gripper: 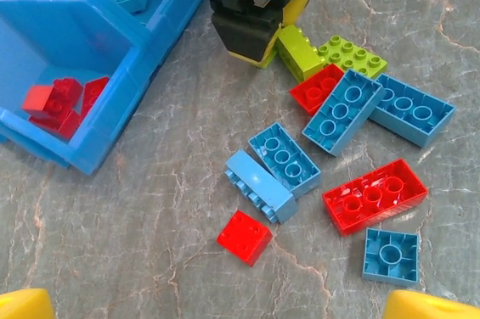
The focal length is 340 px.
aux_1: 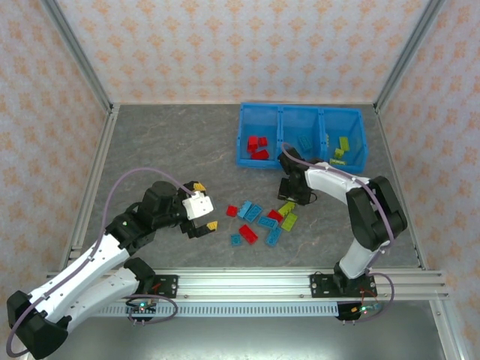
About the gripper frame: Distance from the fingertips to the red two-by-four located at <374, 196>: 20 cm.
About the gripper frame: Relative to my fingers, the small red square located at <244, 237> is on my right.
